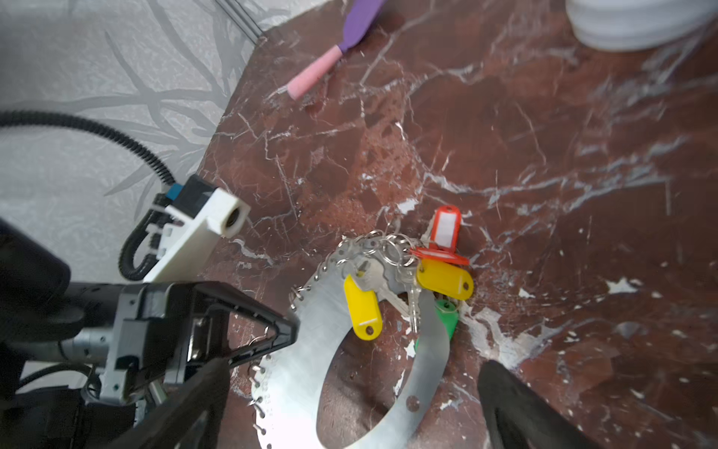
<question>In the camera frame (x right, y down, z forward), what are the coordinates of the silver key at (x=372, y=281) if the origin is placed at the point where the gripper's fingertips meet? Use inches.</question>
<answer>(0.8, -0.4, 4.2)</answer>
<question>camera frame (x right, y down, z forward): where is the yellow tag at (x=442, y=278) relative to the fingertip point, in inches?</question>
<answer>(2.7, -0.6, 3.6)</answer>
